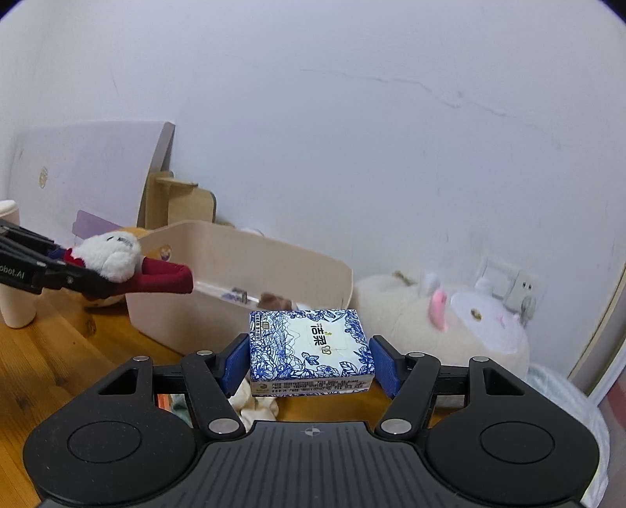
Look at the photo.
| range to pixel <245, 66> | 0.539 m. |
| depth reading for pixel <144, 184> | 0.631 m. |
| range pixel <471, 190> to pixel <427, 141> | 0.127 m. |
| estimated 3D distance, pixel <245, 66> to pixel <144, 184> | 0.381 m. |
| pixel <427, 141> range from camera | 0.488 m. |
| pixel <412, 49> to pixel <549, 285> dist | 0.570 m. |
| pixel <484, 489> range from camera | 0.034 m. |
